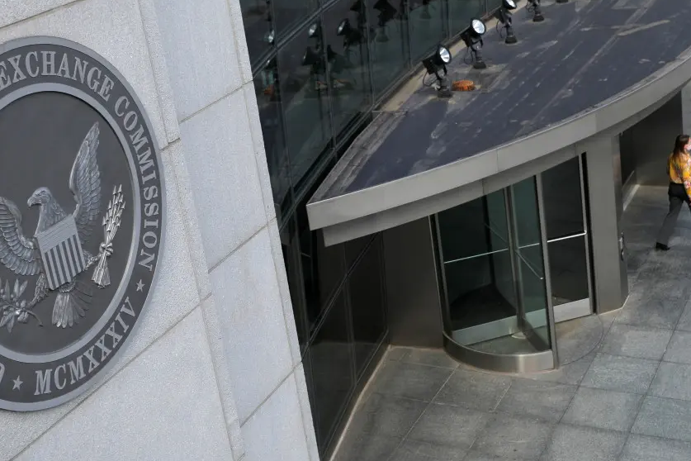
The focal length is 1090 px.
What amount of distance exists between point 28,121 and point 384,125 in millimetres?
7281

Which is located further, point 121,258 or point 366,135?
point 366,135

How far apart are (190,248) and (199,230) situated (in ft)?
0.67

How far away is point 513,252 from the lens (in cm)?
1291

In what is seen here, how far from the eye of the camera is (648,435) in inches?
452

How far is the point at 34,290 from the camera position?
191 inches

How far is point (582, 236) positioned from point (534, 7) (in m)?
3.42

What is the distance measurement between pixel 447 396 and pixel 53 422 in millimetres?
8125

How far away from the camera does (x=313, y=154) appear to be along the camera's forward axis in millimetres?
10502

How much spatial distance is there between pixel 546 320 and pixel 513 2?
5.01 m

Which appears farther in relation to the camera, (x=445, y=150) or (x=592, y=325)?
(x=592, y=325)

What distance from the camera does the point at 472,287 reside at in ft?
44.3

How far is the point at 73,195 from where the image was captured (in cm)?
508

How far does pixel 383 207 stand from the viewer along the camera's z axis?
32.6 feet

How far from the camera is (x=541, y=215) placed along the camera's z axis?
1242cm

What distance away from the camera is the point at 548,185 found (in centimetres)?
1380

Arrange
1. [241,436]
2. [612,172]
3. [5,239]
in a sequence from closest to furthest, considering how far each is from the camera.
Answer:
[5,239]
[241,436]
[612,172]

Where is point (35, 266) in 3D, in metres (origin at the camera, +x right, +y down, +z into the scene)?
(-1.38, 0.16, 4.85)

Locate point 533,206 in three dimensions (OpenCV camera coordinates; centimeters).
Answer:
(214, -27, 1249)

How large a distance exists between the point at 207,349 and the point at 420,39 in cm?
780

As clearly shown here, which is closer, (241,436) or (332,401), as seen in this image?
(241,436)

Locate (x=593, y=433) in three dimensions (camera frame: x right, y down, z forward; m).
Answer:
(2.61, 2.13, 11.63)

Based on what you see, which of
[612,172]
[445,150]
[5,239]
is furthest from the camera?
[612,172]
